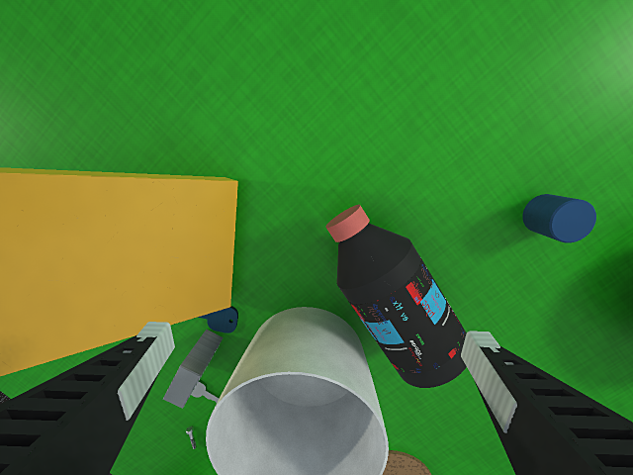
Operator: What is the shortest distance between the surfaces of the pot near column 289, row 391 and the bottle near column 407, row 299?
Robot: 1.6 centimetres
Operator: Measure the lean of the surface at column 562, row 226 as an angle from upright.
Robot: 90 deg
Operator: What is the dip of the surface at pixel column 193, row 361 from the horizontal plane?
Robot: 90 deg
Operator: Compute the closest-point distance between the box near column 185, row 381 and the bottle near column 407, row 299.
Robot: 13.0 centimetres
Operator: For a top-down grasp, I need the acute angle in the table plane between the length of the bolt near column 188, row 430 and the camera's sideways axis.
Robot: 83 deg
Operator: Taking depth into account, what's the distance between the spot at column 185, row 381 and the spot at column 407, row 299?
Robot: 18.7 centimetres
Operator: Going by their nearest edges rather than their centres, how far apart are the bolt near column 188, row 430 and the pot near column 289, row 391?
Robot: 9.4 centimetres
